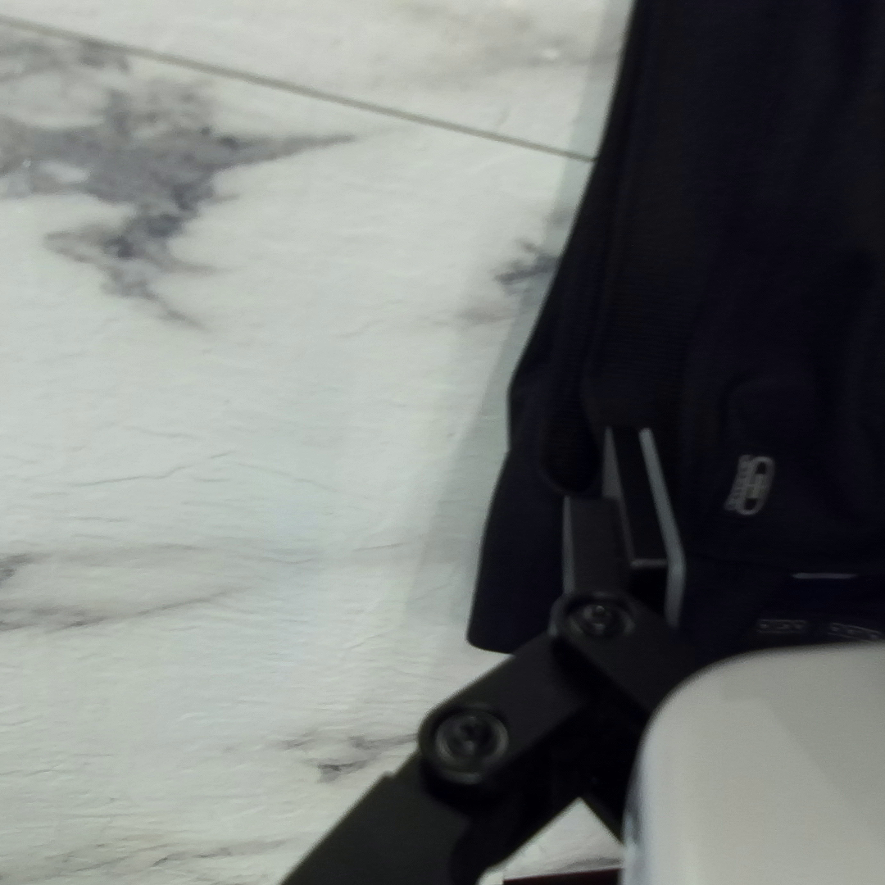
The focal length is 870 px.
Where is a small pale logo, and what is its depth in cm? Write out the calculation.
Position in the image: (754, 474)
Opposite edges: (741, 514), (761, 455)
Size in pixels = sqrt((761 - 741)**2 + (514 - 455)**2) = 62 px
Real size ~ 1.7 cm
Distance = focal length * real size / size in pixels = 870 * 1.7 / 62 = 23.9 cm
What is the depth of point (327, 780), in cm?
28.6
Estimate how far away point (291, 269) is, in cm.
19.2
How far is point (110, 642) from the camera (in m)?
0.23
